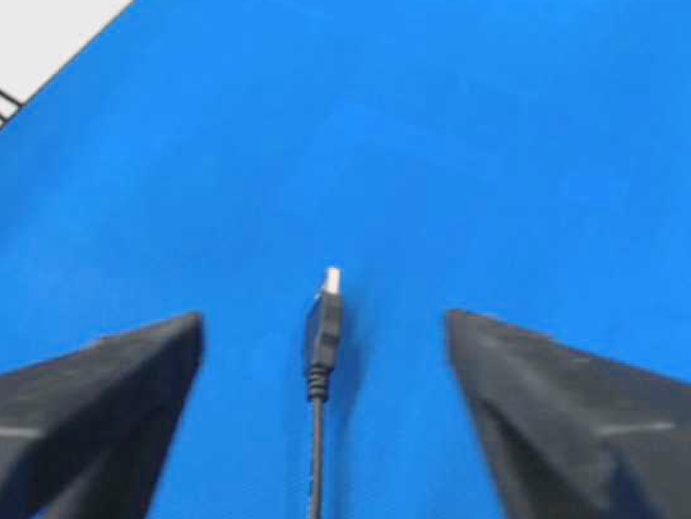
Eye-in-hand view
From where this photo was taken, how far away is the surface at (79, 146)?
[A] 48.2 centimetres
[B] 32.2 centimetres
B
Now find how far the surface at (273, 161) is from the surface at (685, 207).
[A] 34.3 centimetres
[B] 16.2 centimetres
B
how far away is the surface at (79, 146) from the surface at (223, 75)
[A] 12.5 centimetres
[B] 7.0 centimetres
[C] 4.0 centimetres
B
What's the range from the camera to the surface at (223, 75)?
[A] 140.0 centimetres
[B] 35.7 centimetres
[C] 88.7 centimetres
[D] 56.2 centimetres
B
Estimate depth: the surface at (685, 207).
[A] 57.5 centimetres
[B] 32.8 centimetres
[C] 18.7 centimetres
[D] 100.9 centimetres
B
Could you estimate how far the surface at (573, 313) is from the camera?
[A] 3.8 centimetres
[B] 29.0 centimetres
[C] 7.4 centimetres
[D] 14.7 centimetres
B
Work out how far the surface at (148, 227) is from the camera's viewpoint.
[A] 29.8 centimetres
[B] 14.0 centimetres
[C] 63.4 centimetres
A
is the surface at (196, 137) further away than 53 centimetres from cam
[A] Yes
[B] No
B
